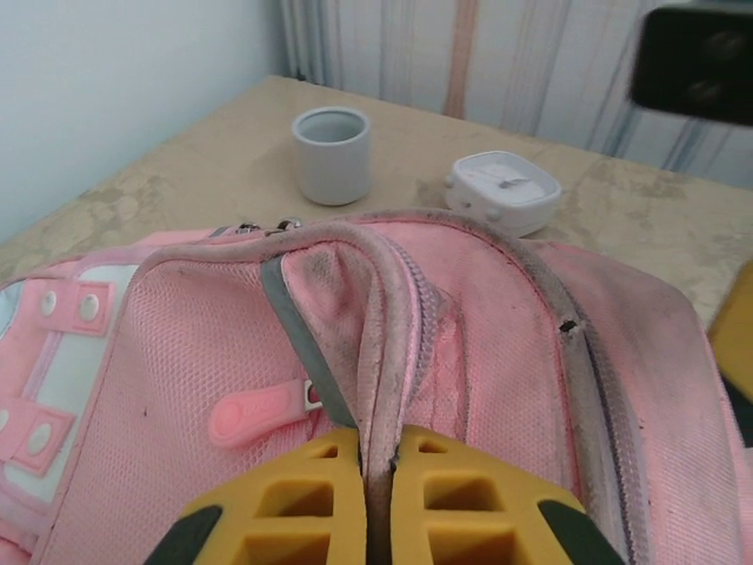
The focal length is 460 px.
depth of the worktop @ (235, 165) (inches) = 20.8
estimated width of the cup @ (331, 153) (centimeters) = 7.0
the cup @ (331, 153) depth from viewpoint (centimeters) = 42.4
